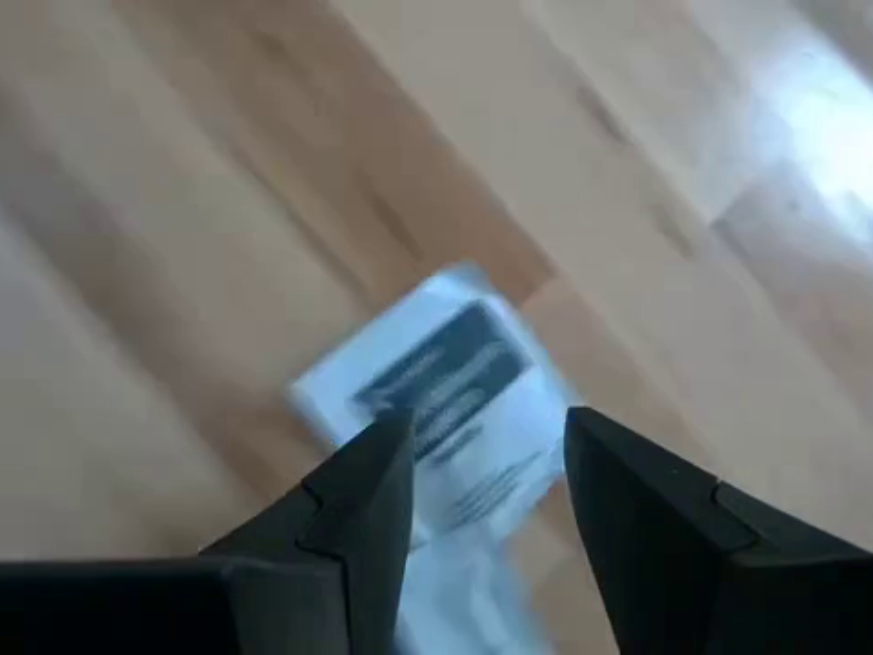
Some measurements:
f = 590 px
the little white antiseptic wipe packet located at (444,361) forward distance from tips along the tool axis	27 millimeters
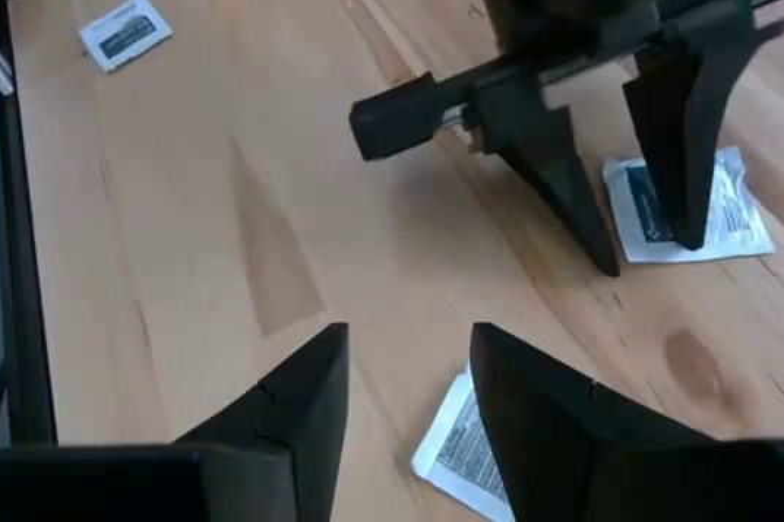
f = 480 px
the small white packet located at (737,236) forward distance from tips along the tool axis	85 millimeters
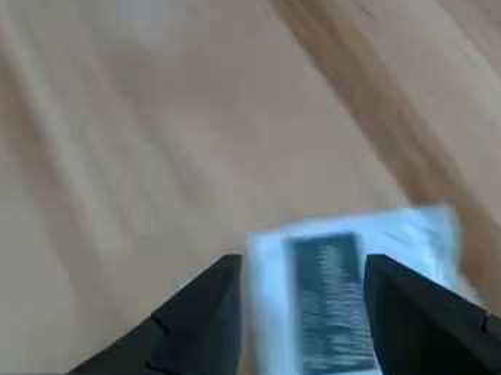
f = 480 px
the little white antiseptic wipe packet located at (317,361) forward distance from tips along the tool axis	7 millimeters
